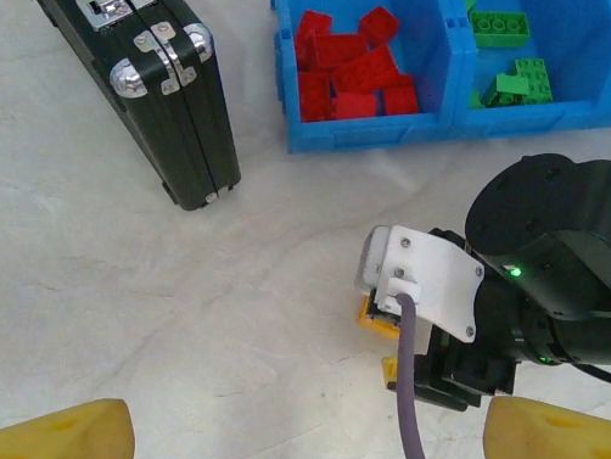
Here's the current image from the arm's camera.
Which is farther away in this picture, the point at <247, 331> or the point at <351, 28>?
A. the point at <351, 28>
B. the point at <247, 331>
A
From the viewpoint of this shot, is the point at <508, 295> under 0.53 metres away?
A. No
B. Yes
B
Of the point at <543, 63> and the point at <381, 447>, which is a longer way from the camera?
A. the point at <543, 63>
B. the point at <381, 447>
A
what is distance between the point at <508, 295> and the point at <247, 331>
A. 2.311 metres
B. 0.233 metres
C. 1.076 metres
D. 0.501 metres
B
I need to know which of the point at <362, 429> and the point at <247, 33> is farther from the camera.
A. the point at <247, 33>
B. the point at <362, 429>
A
